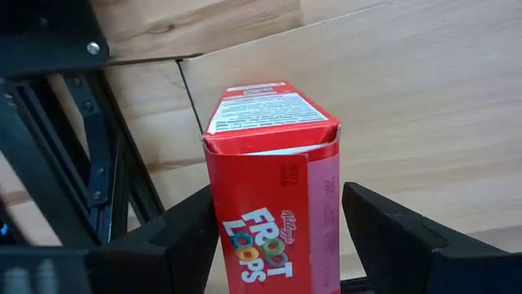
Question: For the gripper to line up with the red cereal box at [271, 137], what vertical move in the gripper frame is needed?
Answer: Up by 3.3 centimetres.

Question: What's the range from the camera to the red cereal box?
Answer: 7.4 centimetres.

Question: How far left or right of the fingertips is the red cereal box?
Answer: Left by 0.8 centimetres.

